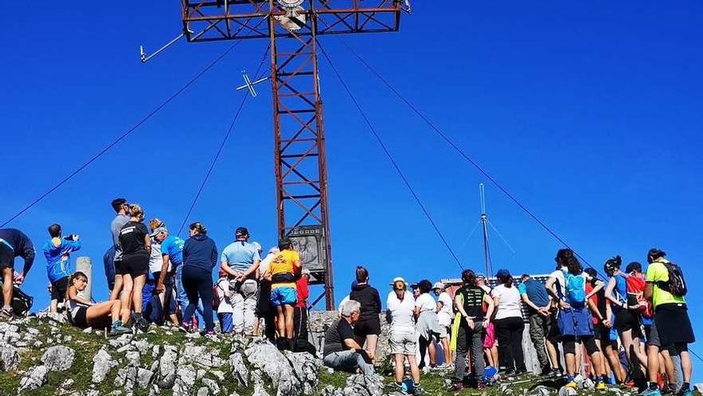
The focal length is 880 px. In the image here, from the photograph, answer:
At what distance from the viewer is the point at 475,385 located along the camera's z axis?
488 inches

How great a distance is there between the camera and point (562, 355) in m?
14.5

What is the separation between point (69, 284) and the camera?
40.3 feet

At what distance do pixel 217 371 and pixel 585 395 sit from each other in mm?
4810

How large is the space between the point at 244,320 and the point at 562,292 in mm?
4717

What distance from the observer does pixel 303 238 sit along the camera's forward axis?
78.0ft

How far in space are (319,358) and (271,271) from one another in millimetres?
1580

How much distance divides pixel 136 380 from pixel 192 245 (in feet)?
7.61

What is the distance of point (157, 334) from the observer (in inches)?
456

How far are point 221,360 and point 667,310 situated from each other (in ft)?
18.6

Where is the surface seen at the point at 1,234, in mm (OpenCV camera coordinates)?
(-4851, 510, 12164)

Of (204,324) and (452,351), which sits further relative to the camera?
(452,351)

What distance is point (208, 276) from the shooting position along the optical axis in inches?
480

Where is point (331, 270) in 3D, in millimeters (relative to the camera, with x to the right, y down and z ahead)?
(-542, 1914, 23328)

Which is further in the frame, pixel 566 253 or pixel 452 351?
pixel 452 351

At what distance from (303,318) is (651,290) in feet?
15.8

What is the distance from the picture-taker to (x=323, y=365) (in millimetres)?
12312

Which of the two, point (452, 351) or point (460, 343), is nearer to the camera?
point (460, 343)

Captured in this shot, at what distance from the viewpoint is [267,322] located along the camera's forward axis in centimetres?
1269

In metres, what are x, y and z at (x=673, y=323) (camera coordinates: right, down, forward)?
(4.07, 1.58, 11.06)

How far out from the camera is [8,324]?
11.4 meters
